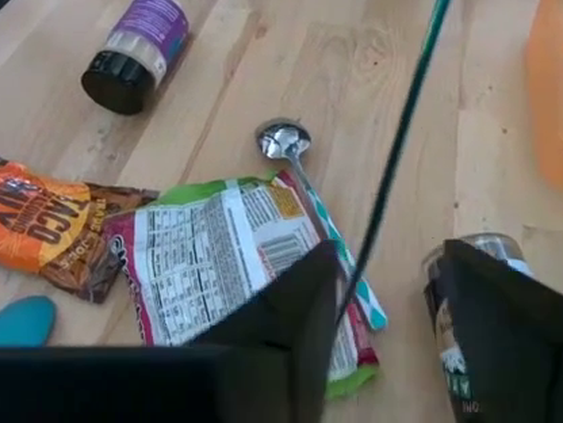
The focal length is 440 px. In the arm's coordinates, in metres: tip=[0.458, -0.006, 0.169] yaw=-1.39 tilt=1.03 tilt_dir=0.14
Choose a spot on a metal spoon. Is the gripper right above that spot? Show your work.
Metal spoon: pixel (283, 137)
Where the gripper would land: (351, 394)
Offset right in the picture ≈ -0.050 m
Offset up in the picture ≈ 0.171 m
Picture right, in the arm's axes = (cos(yaw), sin(yaw)) = (cos(-1.39), sin(-1.39)) = (0.180, -0.984)
Picture up, in the arm's axes = (-sin(yaw), cos(yaw)) = (0.984, 0.180)
Move = offset right * picture right + offset up * picture up = -0.050 * (0.180, -0.984) + 0.171 * (0.984, 0.180) = (0.159, 0.080) m
New position = tip + move = (0.458, -0.006) + (0.159, 0.080) = (0.617, 0.074) m
Length of the move = sqrt(0.159^2 + 0.080^2) = 0.178 m
Lined up (within 0.02 m)? 0.178 >= 0.02, so no
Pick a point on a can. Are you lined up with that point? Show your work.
Can: pixel (497, 244)
Where the gripper would land: (351, 394)
Offset right in the picture ≈ 0.072 m
Offset up in the picture ≈ 0.062 m
Picture right, in the arm's axes = (cos(yaw), sin(yaw)) = (cos(-1.39), sin(-1.39)) = (0.180, -0.984)
Picture up, in the arm's axes = (-sin(yaw), cos(yaw)) = (0.984, 0.180)
Move = offset right * picture right + offset up * picture up = 0.072 * (0.180, -0.984) + 0.062 * (0.984, 0.180) = (0.074, -0.060) m
New position = tip + move = (0.458, -0.006) + (0.074, -0.060) = (0.532, -0.066) m
Length of the move = sqrt(0.074^2 + (-0.060)^2) = 0.095 m
Lined up (within 0.02 m)? 0.095 >= 0.02, so no
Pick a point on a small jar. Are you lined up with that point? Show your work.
Small jar: pixel (133, 61)
Where the gripper would land: (351, 394)
Offset right in the picture ≈ -0.158 m
Offset up in the picture ≈ 0.206 m
Picture right, in the arm's axes = (cos(yaw), sin(yaw)) = (cos(-1.39), sin(-1.39)) = (0.180, -0.984)
Picture up, in the arm's axes = (-sin(yaw), cos(yaw)) = (0.984, 0.180)
Move = offset right * picture right + offset up * picture up = -0.158 * (0.180, -0.984) + 0.206 * (0.984, 0.180) = (0.174, 0.193) m
New position = tip + move = (0.458, -0.006) + (0.174, 0.193) = (0.632, 0.187) m
Length of the move = sqrt(0.174^2 + 0.193^2) = 0.260 m
Lined up (within 0.02 m)? 0.260 >= 0.02, so no
